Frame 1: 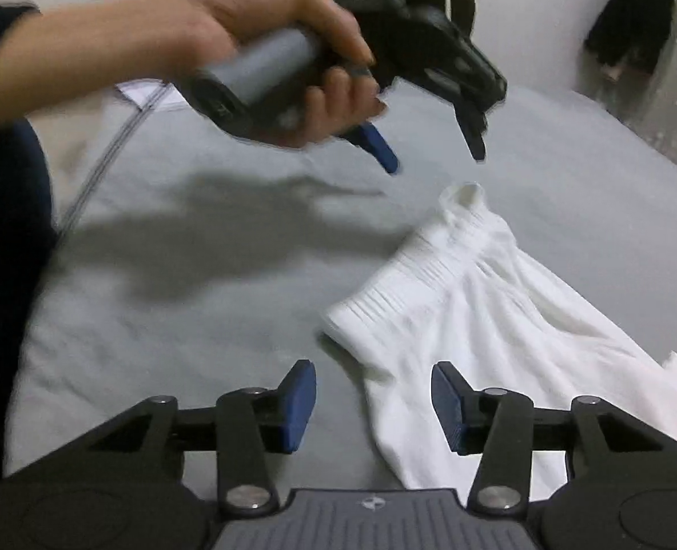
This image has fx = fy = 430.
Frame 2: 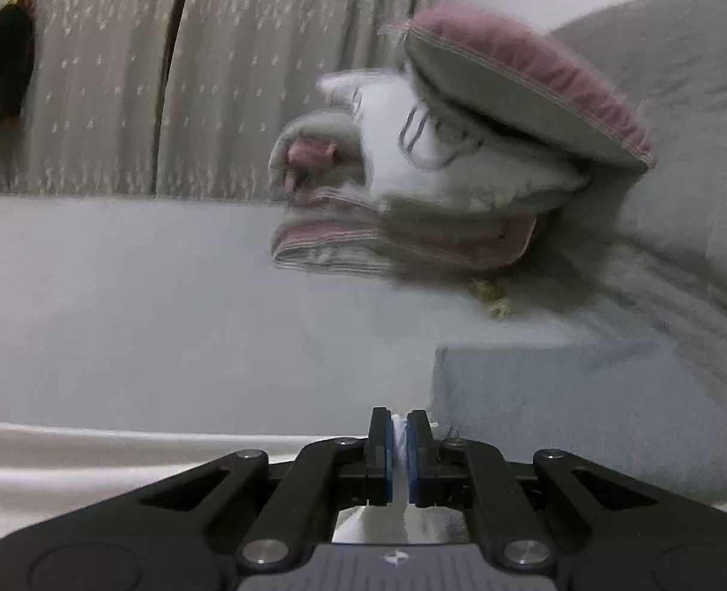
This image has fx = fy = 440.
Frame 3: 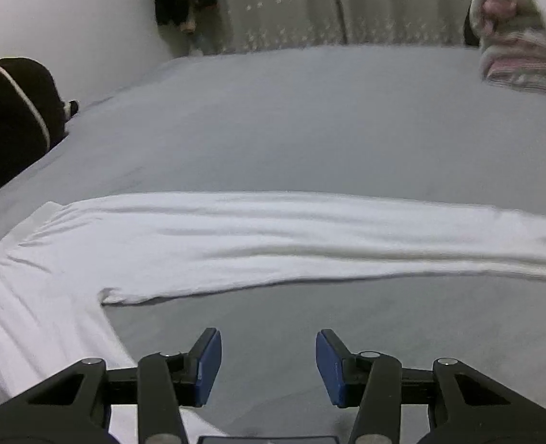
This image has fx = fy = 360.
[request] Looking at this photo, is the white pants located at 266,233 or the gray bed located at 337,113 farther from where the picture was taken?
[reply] the gray bed
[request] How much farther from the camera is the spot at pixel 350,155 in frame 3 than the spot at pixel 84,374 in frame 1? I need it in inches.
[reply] 11.4 in
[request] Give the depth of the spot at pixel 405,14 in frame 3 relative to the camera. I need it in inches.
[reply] roughly 75.3 in
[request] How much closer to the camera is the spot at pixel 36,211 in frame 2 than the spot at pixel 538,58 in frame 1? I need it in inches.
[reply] 42.6 in
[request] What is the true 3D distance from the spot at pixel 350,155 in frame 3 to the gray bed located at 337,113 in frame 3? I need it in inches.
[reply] roughly 7.3 in
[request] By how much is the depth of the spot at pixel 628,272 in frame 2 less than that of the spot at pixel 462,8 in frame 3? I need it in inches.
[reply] 45.5 in
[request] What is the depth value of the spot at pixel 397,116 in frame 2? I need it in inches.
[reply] roughly 27.8 in
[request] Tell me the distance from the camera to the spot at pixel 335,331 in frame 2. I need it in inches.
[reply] roughly 20.6 in
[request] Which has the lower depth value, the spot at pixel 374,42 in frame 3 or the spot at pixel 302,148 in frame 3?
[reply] the spot at pixel 302,148 in frame 3
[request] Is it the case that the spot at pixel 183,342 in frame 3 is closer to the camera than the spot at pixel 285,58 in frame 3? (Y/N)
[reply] Y
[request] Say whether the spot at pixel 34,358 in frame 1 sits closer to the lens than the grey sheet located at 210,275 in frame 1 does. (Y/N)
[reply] Y
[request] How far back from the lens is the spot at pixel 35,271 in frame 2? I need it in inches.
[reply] roughly 22.9 in
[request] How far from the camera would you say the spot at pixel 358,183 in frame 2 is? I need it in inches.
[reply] roughly 30.6 in
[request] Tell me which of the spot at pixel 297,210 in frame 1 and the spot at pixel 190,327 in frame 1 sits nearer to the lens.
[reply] the spot at pixel 190,327 in frame 1
